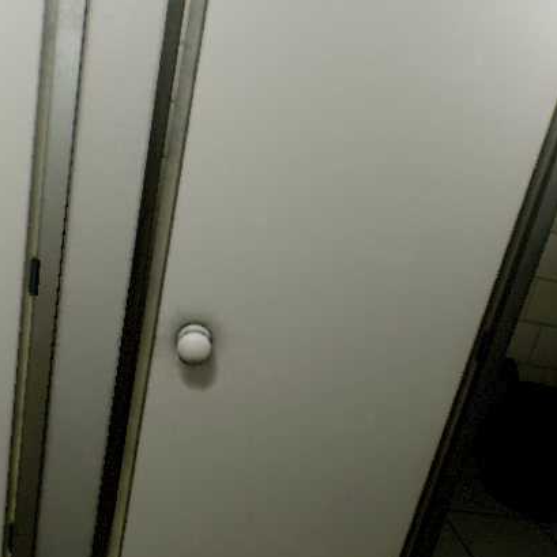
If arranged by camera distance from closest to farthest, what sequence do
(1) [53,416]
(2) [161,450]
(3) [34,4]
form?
(3) [34,4] → (1) [53,416] → (2) [161,450]

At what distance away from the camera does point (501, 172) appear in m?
1.04

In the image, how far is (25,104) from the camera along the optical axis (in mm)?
817

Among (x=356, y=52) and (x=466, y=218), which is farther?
(x=466, y=218)

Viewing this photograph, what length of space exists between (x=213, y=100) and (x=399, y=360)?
76 centimetres

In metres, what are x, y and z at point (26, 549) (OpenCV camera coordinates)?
(-0.66, 0.71, 1.08)

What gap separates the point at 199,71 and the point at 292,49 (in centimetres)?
19

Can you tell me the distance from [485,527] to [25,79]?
251 cm

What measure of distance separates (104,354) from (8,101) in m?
0.57

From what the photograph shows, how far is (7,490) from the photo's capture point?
103 centimetres

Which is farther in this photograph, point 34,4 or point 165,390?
point 165,390

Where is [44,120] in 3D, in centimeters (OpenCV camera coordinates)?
(-48, -32, 83)

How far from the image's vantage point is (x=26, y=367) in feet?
3.16

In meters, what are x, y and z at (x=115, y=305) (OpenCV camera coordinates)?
(-0.38, 0.06, 0.97)

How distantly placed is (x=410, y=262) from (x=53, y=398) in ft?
2.98

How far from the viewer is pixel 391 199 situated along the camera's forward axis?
39.9 inches

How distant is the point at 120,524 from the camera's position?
1121 mm

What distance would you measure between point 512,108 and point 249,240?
0.64 metres

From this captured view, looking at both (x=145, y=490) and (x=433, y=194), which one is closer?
(x=433, y=194)

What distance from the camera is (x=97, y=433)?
41.0 inches

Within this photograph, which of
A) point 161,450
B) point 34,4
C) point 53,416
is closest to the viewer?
point 34,4

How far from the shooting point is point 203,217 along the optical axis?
0.95m

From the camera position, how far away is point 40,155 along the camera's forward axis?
33.5 inches
